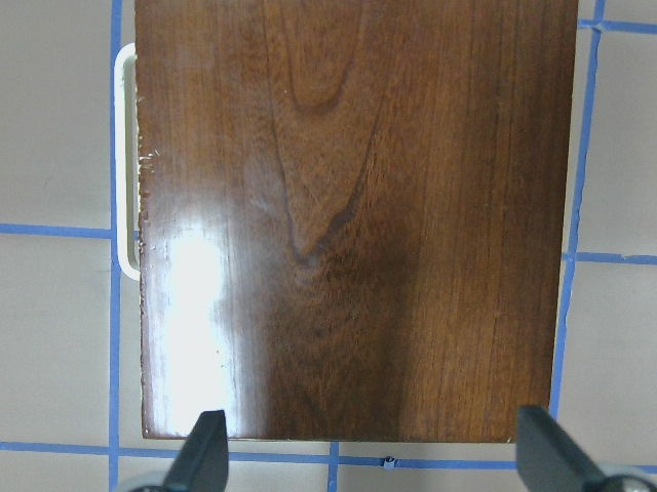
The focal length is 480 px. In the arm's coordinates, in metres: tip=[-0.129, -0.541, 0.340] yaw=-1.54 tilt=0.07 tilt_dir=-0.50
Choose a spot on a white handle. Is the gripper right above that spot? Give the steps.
White handle: at (126, 56)
Where the gripper would land: (345, 326)
Error right in the image: about -0.158 m
Error up in the image: about 0.196 m
Image right, in the arm's axes = (cos(yaw), sin(yaw)) = (cos(-1.54), sin(-1.54)) = (0.031, -1.000)
Image up, in the arm's axes = (-sin(yaw), cos(yaw)) = (1.000, 0.031)
Move = error right * image right + error up * image up = -0.158 * (0.031, -1.000) + 0.196 * (1.000, 0.031) = (0.191, 0.164) m
Goal = tip + move = (-0.129, -0.541) + (0.191, 0.164) = (0.062, -0.377) m
Distance to move = sqrt(0.191^2 + 0.164^2) = 0.252 m
Lined up (within 0.02 m)? 0.252 >= 0.02, so no
